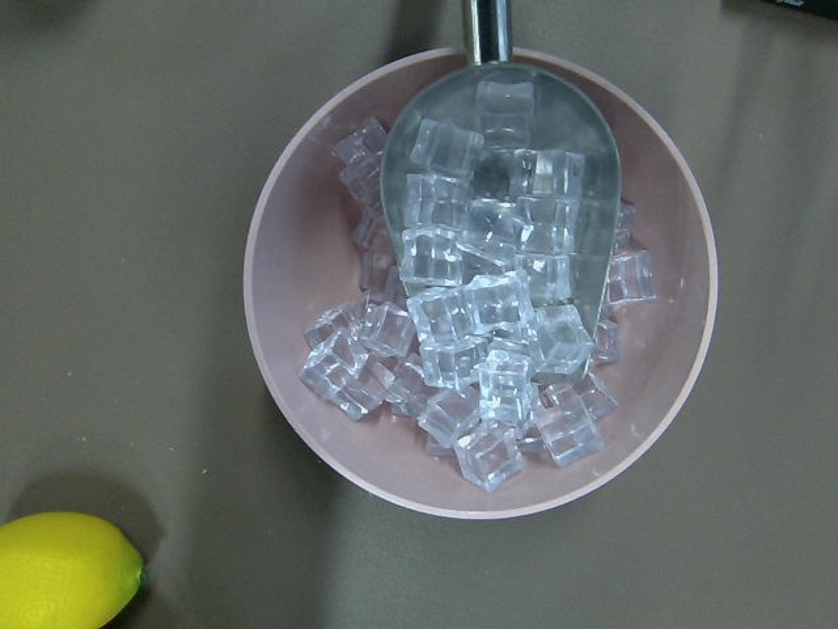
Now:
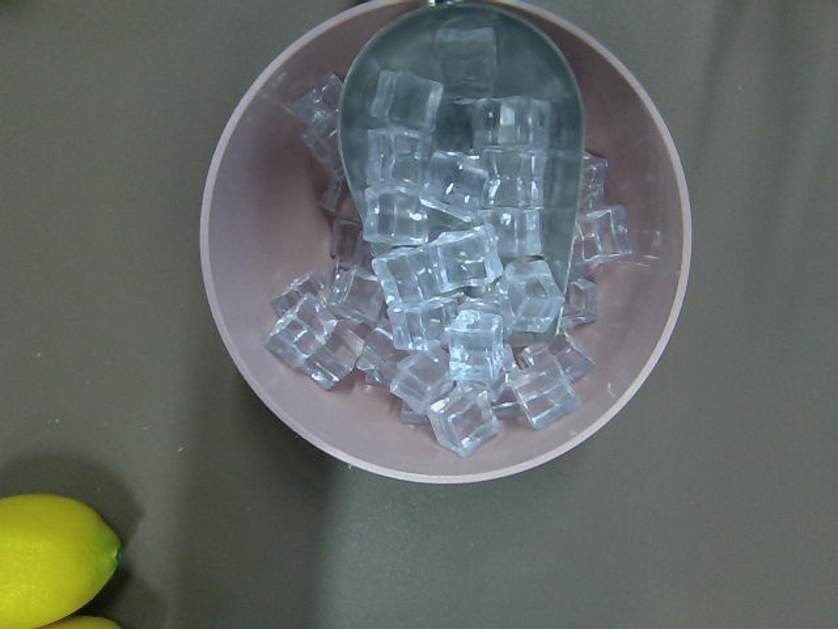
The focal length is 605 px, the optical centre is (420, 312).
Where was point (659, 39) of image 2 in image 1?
[683, 88]
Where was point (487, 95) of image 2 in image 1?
[524, 146]
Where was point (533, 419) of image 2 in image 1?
[557, 457]
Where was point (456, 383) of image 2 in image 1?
[482, 419]
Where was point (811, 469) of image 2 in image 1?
[820, 509]
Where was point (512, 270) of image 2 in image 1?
[543, 314]
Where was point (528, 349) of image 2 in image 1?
[552, 386]
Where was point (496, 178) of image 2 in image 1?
[530, 224]
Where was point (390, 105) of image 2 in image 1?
[431, 153]
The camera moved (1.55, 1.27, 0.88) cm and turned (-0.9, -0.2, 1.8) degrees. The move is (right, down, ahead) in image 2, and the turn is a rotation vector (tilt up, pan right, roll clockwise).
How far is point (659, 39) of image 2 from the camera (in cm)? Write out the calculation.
Same point in image 1: (683, 88)
Lens distortion: small
Without the rotation = (683, 88) rotated by (0.9, 0.2, -1.8) degrees = (680, 69)
Disparity in y = 69 - 39 = 30 px
Pixels from centre = 69 - 312 = -243 px
Depth = (focal length · move down - pixels from centre · move ahead) / disparity = (605 · 1.27 - (-243) · 0.88) / 30 = (768.35 - (-213.84)) / 30 = 982.19 / 30 = 32.7 cm
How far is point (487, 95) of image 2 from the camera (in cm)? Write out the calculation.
Same point in image 1: (524, 146)
Lens distortion: small
Without the rotation = (524, 146) rotated by (0.9, 0.2, -1.8) degrees = (521, 132)
Disparity in y = 132 - 95 = 37 px
Pixels from centre = 132 - 312 = -180 px
Depth = (focal length · move down - pixels from centre · move ahead) / disparity = (605 · 1.27 - (-180) · 0.88) / 37 = (768.35 - (-158.4)) / 37 = 926.75 / 37 = 25.0 cm
